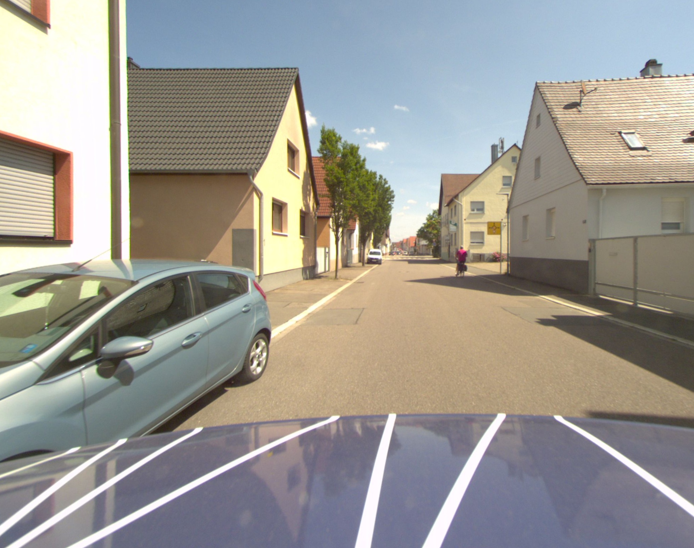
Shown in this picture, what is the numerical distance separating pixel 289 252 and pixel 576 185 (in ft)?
37.9

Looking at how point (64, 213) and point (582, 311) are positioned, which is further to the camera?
point (582, 311)

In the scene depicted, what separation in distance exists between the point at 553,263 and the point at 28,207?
14748 millimetres

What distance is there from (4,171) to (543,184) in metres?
15.8

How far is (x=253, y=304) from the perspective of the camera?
14.4 feet

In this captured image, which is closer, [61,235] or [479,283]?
[61,235]

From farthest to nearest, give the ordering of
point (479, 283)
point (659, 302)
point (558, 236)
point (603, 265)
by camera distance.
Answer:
point (479, 283)
point (558, 236)
point (603, 265)
point (659, 302)

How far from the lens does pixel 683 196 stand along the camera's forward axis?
896 centimetres

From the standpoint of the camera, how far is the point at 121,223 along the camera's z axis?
581 centimetres

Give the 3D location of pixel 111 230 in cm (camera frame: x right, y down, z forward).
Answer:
(-353, -69, 551)

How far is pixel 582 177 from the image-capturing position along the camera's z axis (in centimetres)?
977

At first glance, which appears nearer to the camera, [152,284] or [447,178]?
[152,284]

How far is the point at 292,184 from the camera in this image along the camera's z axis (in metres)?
14.4

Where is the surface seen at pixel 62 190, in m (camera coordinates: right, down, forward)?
(-3.78, -1.16, 4.92)

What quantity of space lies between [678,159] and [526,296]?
279 inches

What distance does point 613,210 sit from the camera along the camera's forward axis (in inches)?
374

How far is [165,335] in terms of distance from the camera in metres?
3.28

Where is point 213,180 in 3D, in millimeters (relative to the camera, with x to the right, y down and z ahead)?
(-4290, -3123, 11248)

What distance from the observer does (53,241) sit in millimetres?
4963

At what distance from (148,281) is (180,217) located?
8767 mm

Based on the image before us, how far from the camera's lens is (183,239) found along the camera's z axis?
36.6 feet

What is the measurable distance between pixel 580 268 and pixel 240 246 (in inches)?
456

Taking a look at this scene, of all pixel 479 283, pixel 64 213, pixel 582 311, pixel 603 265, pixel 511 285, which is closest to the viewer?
pixel 64 213
